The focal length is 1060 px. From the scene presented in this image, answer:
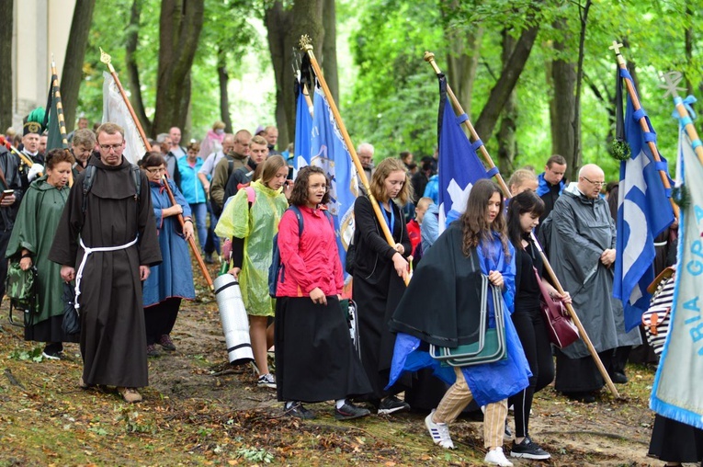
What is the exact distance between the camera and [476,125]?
66.2 ft

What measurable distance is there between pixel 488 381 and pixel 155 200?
4546 millimetres

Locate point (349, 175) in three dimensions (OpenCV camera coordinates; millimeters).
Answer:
(-17, -546, 9906)

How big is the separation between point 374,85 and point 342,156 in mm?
25204

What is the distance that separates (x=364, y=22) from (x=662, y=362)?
88.1 feet

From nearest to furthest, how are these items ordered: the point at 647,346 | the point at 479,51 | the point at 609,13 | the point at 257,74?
1. the point at 647,346
2. the point at 609,13
3. the point at 479,51
4. the point at 257,74

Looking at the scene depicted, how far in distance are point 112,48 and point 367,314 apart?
26.5 m

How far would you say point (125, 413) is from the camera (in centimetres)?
810

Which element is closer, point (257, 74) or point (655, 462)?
point (655, 462)

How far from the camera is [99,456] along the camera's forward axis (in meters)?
7.13

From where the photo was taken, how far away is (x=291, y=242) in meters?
8.17

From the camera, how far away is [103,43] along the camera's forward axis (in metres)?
33.6

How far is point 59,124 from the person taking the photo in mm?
11375

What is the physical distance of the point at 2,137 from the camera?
37.6ft

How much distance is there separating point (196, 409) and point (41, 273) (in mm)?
2226

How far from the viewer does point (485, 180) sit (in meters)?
7.69

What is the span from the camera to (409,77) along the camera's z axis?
33062mm

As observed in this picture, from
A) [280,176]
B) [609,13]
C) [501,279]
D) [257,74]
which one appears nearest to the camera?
[501,279]

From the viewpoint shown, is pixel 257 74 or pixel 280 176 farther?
pixel 257 74

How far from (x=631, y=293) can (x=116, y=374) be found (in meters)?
4.24

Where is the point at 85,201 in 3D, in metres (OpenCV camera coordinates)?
(-2.19, -0.26, 8.70)

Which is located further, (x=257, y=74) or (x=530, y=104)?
(x=257, y=74)

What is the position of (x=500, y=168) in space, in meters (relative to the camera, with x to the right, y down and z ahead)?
(3.73, -1.62, 26.50)
